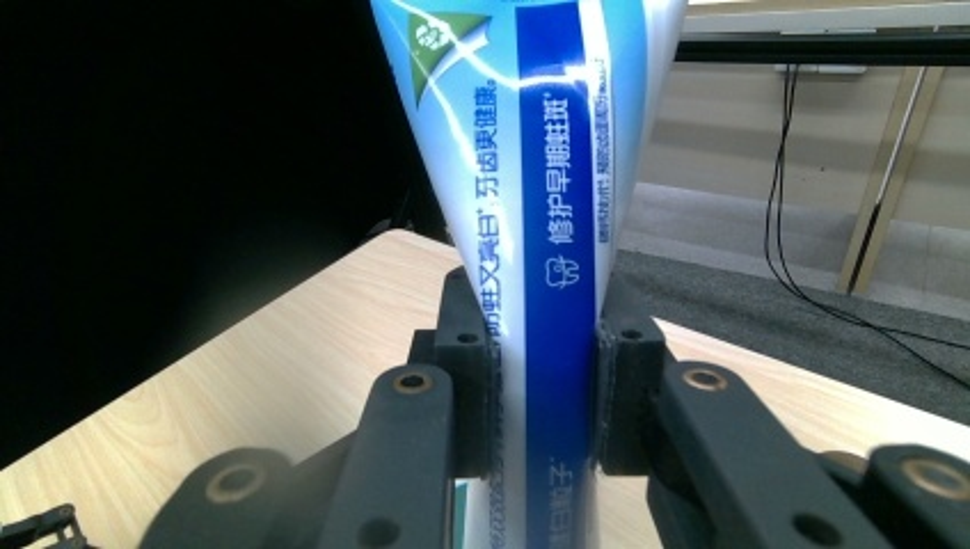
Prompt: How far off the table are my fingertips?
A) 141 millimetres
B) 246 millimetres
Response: B

